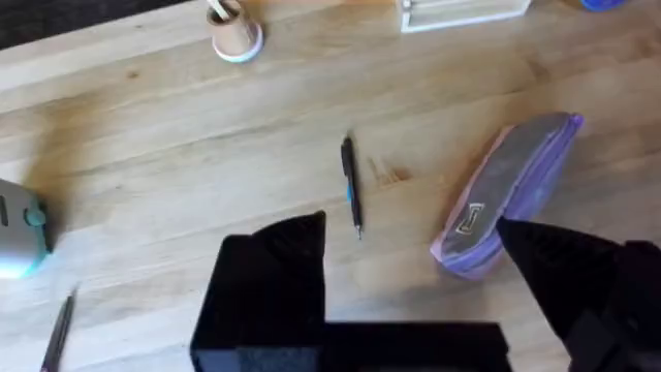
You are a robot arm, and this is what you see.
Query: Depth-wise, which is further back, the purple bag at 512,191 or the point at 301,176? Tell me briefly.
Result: The point at 301,176 is farther.
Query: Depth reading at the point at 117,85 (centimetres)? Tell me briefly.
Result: Around 58.2 cm.
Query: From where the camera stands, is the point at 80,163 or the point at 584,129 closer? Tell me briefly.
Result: The closer one is the point at 584,129.
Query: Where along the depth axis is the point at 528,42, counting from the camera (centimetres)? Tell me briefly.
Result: Roughly 52.3 cm.
